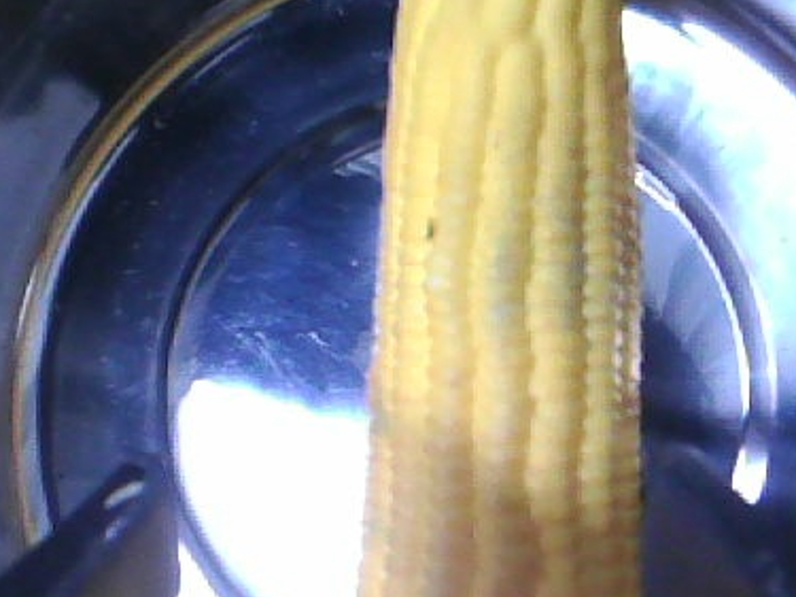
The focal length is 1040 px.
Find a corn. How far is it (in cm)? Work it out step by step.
Location: (499, 561)
Edge pixels: (378, 287), (637, 301)
Apparent size = sqrt((637 - 378)^2 + (301 - 287)^2) = 259 px
Actual size: about 3.1 cm
Depth = focal length * actual size / apparent size = 1040 * 3.1 / 259 = 12.4 cm
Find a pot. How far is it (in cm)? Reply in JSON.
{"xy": [56, 30], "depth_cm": 19.6}
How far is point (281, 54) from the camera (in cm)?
22.1
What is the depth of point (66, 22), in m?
0.20
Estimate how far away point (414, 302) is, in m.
0.12
